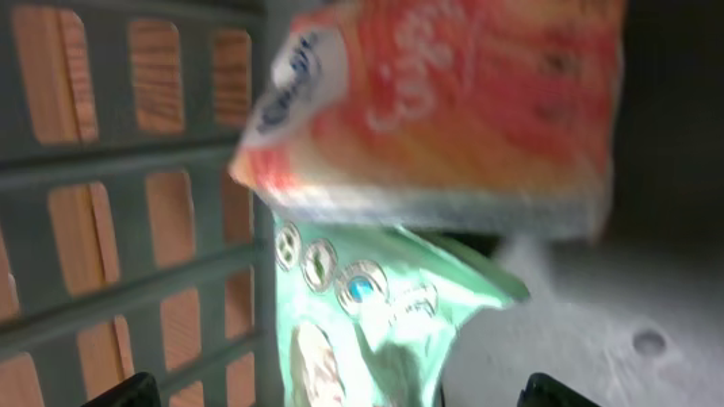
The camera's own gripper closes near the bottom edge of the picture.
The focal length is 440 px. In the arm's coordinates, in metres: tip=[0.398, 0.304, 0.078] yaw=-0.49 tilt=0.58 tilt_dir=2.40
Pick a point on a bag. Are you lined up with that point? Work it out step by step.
Bag: pixel (431, 123)
Where the gripper would land: (377, 354)
Gap right in the picture ≈ 0.015 m
Gap up in the picture ≈ 0.058 m
Picture right, in the arm's axes = (cos(yaw), sin(yaw)) = (cos(-0.49), sin(-0.49)) = (0.882, -0.471)
Picture up, in the arm's axes = (-sin(yaw), cos(yaw)) = (0.471, 0.882)
Move = gap right × picture right + gap up × picture up = 0.015 × (0.882, -0.471) + 0.058 × (0.471, 0.882) = (0.041, 0.044) m
Target = tip + move = (0.398, 0.304) + (0.041, 0.044) = (0.439, 0.348) m
Distance to move = √(0.041² + 0.044²) = 0.060 m
Lined up (within 0.02 m)? 0.060 ≥ 0.02, so no
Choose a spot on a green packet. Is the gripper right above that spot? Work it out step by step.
Green packet: pixel (382, 288)
Where the gripper would land: (377, 354)
Gap right in the picture ≈ 0.000 m
Gap up in the picture ≈ 0.018 m
Picture right, in the arm's axes = (cos(yaw), sin(yaw)) = (cos(-0.49), sin(-0.49)) = (0.882, -0.471)
Picture up, in the arm's axes = (-sin(yaw), cos(yaw)) = (0.471, 0.882)
Move = gap right × picture right + gap up × picture up = 0.000 × (0.882, -0.471) + 0.018 × (0.471, 0.882) = (0.008, 0.016) m
Target = tip + move = (0.398, 0.304) + (0.008, 0.016) = (0.406, 0.320) m
Distance to move = √(0.008² + 0.016²) = 0.018 m
Lined up (within 0.02 m)? 0.018 < 0.02, so yes
